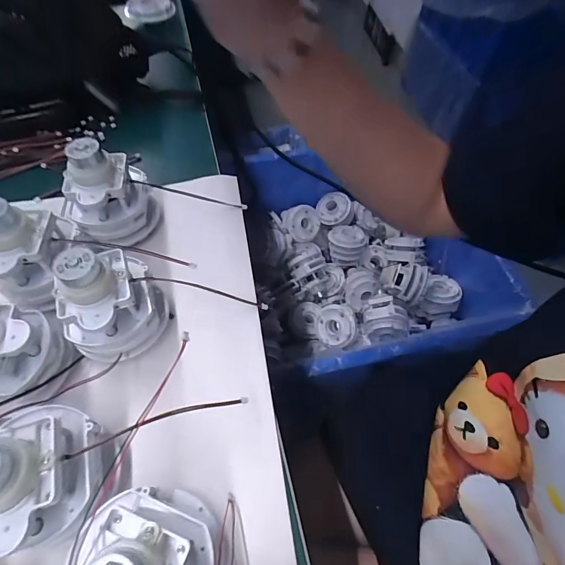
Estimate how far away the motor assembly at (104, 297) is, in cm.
25.0
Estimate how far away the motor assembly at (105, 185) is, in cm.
29.6
